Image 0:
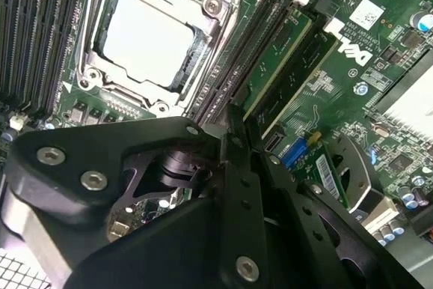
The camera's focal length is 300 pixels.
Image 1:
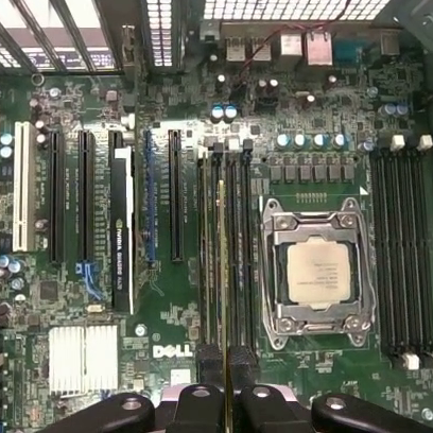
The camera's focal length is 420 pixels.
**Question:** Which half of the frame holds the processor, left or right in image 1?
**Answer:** right

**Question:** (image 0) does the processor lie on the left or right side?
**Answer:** left

